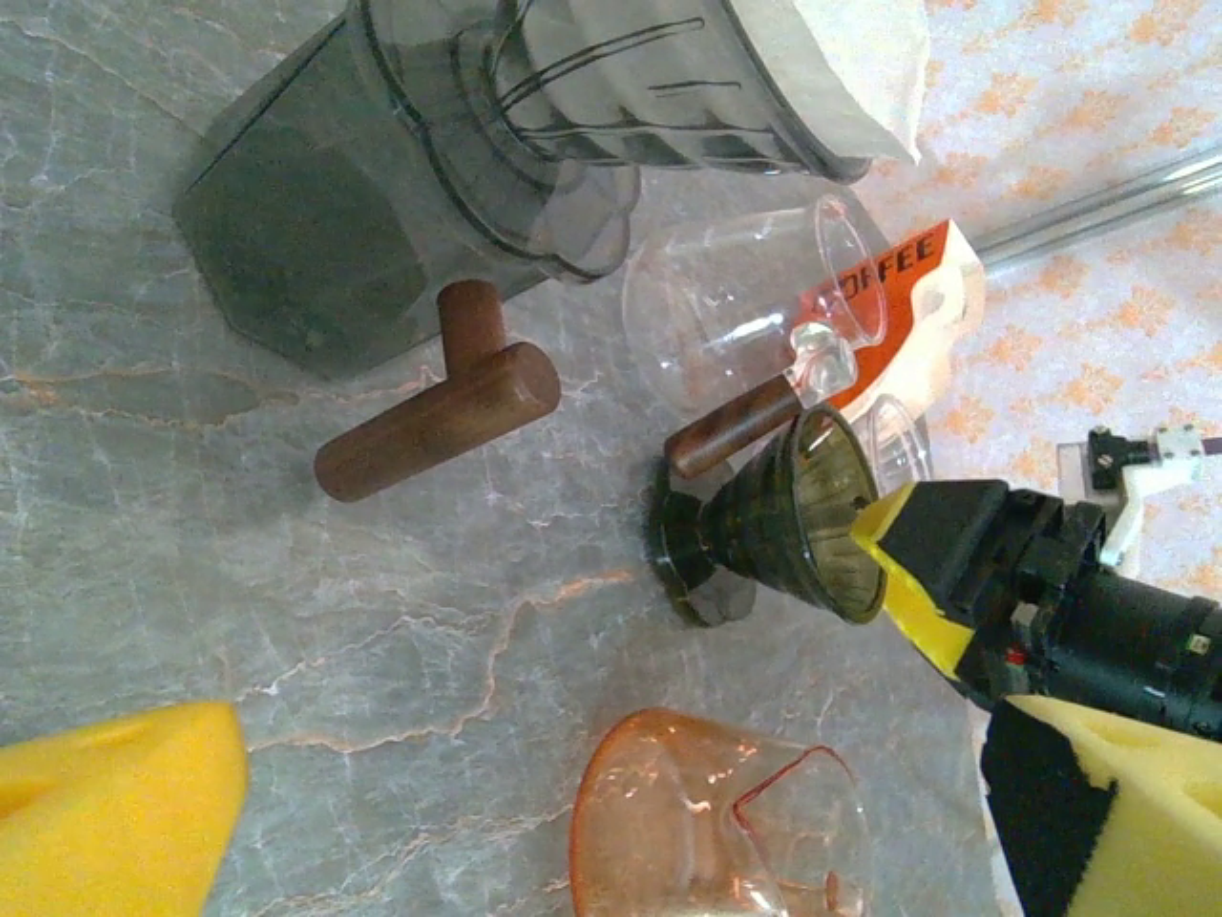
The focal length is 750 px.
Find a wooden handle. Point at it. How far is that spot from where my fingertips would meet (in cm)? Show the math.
Where the fingertips would meet: at (610, 738), depth ≈ 9.4 cm
Wooden handle: at (757, 411), depth ≈ 32.8 cm
Forward = object depth - fingertip depth = 32.8 - 9.4 = 23.4 cm
Right of the fingertips ≈ 6.7 cm
Down from the fingertips ≈ -5.6 cm
Total distance = sqrt(forward^2 + right^2 + down^2) = sqrt(23.4^2 + 6.7^2 + (-5.6)^2) = 25.0 cm
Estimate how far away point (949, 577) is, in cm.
30.3
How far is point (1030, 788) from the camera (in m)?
0.08
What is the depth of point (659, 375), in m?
0.41
